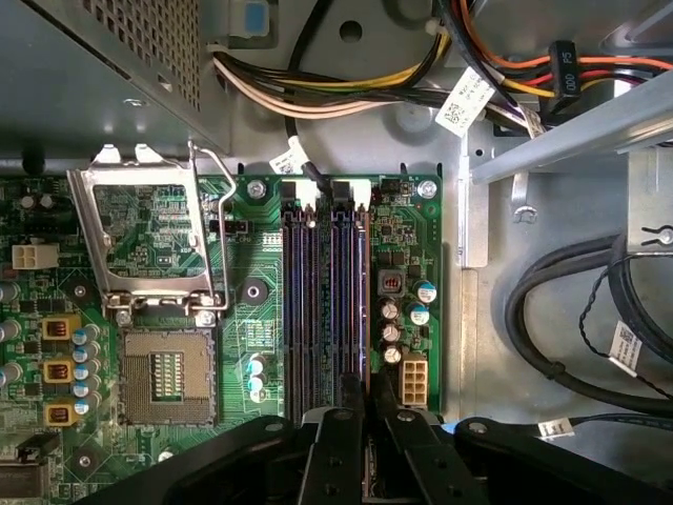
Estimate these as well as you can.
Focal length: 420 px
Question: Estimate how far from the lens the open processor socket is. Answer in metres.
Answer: 0.179

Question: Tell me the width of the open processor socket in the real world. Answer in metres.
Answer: 0.040

